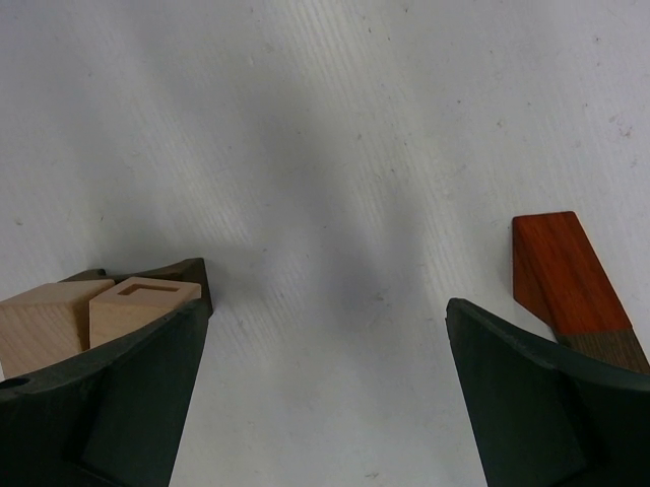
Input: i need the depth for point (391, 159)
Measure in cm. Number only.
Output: 17.5
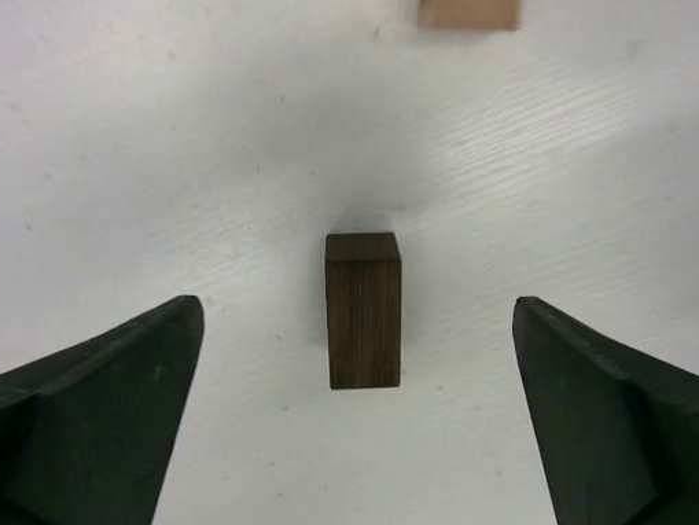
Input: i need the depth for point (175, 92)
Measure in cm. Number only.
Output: 20.7
